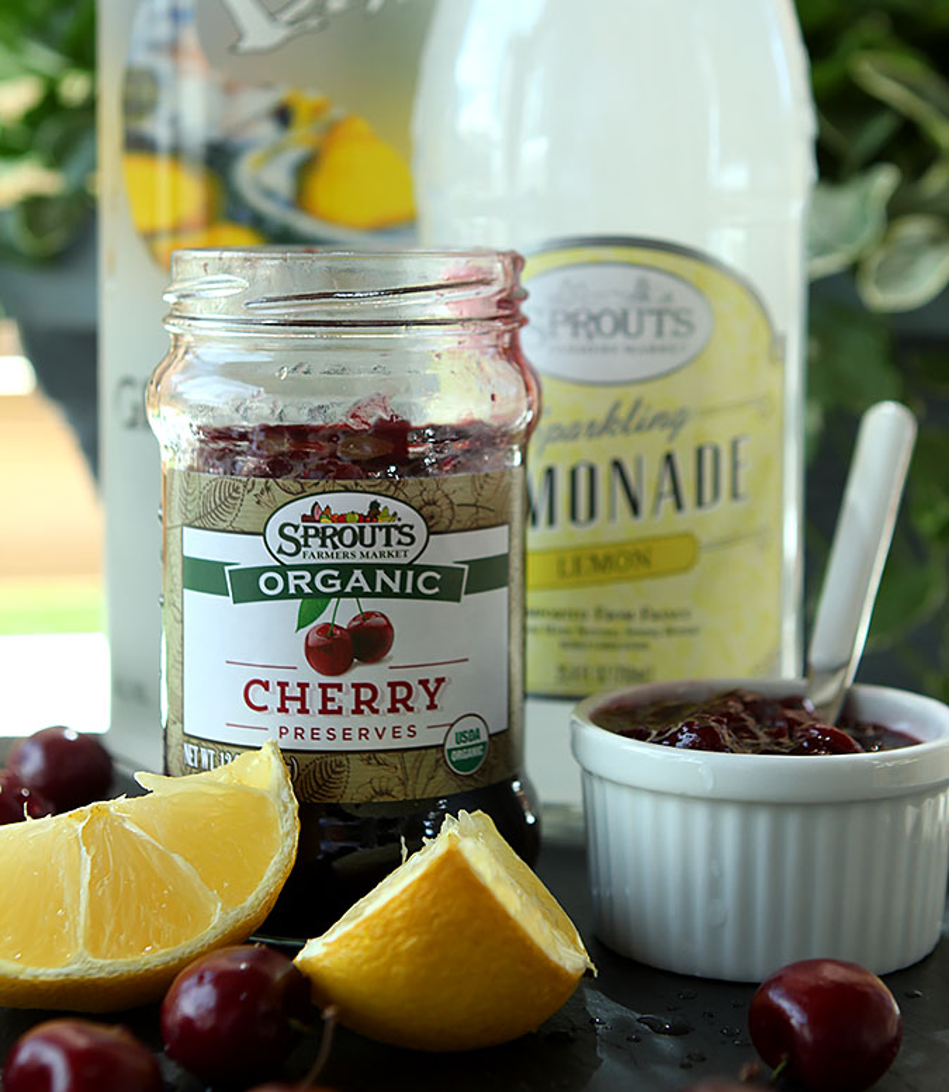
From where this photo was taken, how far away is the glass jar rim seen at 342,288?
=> 44.4 cm.
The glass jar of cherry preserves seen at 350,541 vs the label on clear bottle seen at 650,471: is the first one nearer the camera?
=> Yes.
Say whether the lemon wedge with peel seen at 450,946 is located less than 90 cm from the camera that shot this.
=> Yes.
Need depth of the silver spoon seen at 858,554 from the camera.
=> 49.0 cm.
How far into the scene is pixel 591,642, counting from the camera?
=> 53.7 cm.
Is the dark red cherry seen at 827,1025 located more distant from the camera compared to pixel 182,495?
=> No.
